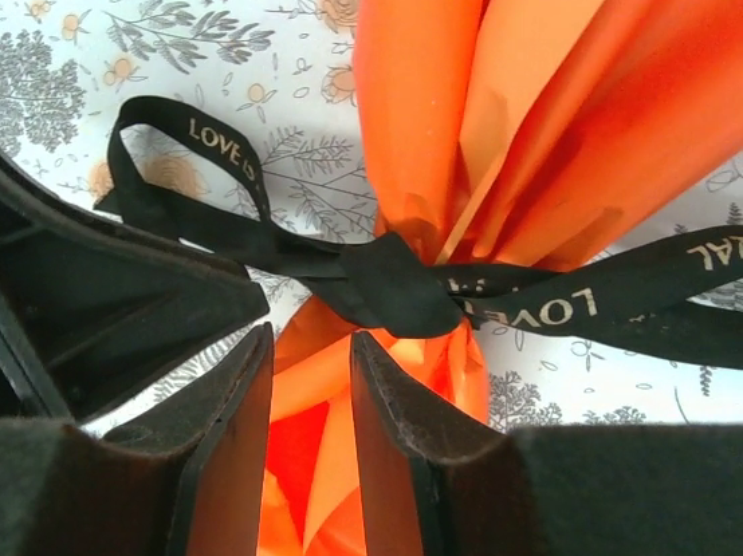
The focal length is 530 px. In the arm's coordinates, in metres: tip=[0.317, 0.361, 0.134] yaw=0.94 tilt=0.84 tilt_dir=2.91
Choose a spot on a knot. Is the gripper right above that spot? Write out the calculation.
Knot: at (388, 288)
Where the gripper would land: (365, 311)
Error right in the image: about 0.009 m
Error up in the image: about 0.009 m
Image right, in the arm's axes = (cos(yaw), sin(yaw)) = (cos(0.94), sin(0.94)) = (0.590, 0.808)
Image up, in the arm's axes = (-sin(yaw), cos(yaw)) = (-0.808, 0.590)
Move = error right * image right + error up * image up = 0.009 * (0.590, 0.808) + 0.009 * (-0.808, 0.590) = (-0.002, 0.013) m
Goal = tip + move = (0.317, 0.361) + (-0.002, 0.013) = (0.315, 0.374) m
Distance to move = sqrt((-0.002)^2 + 0.013^2) = 0.013 m
Lined up (within 0.02 m)? 0.013 < 0.02, so yes
